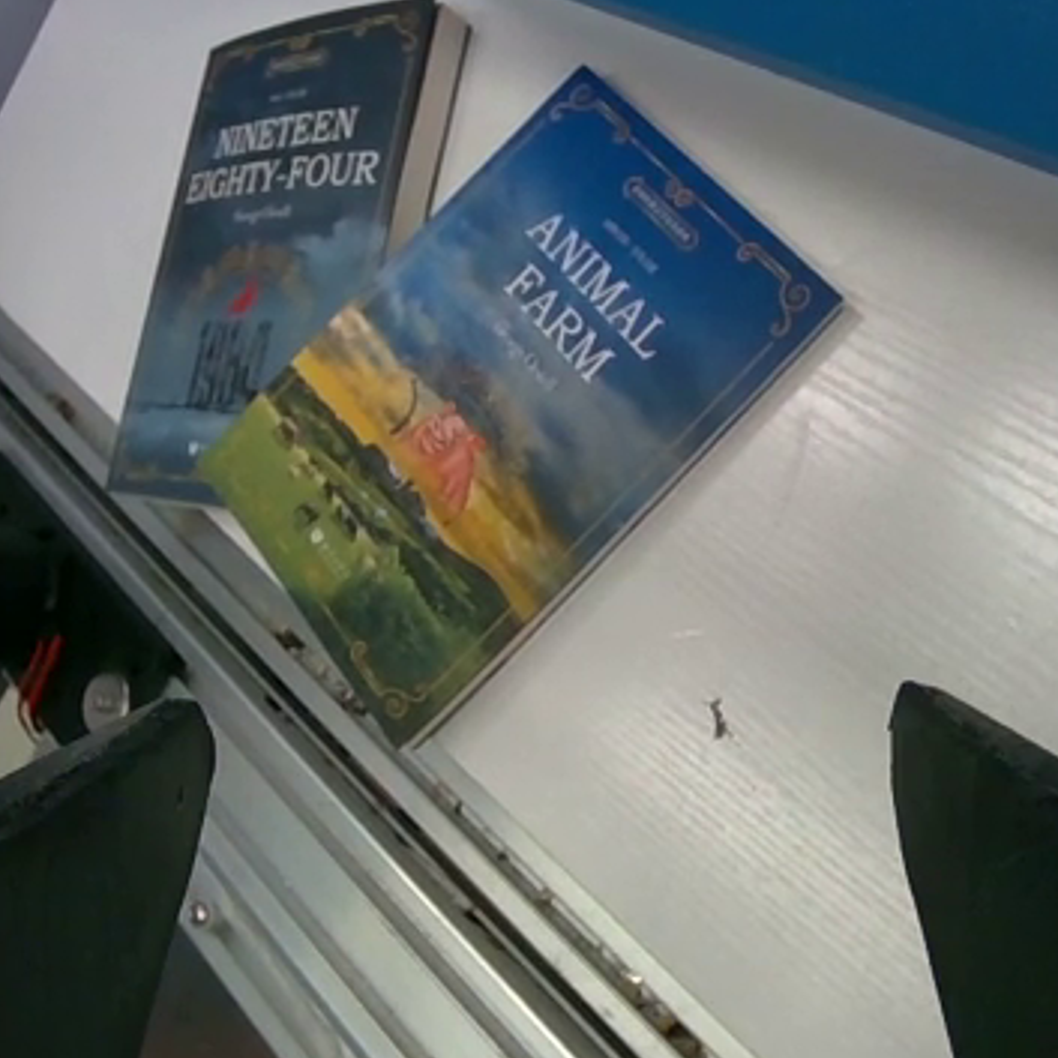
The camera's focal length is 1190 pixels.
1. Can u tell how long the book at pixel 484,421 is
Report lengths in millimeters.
205
